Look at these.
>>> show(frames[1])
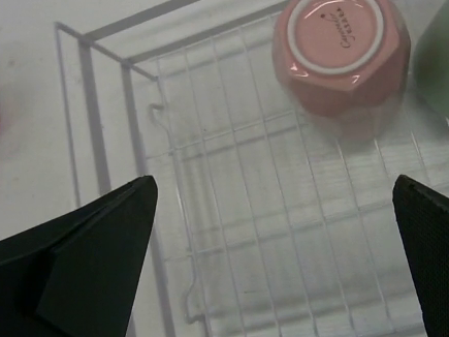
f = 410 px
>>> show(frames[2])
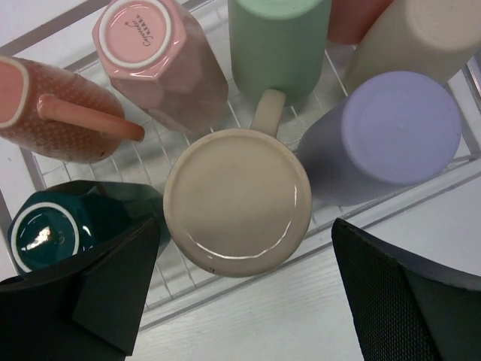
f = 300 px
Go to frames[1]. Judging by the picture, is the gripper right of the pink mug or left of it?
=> Left.
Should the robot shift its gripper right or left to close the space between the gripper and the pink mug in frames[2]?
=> Left.
